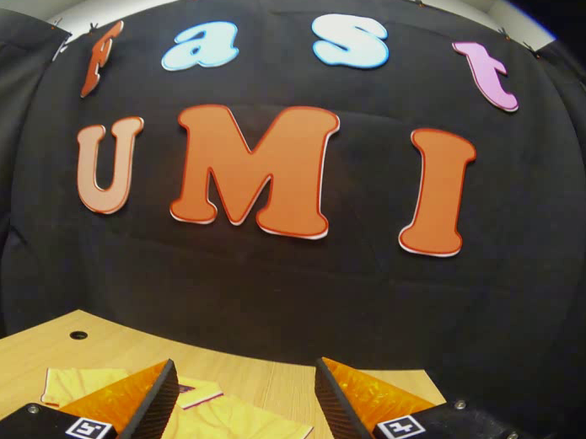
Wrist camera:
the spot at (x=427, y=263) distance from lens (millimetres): 514
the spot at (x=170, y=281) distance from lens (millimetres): 573
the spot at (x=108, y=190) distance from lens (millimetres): 567
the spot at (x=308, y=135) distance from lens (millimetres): 505
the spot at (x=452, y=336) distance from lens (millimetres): 525
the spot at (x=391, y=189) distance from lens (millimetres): 503
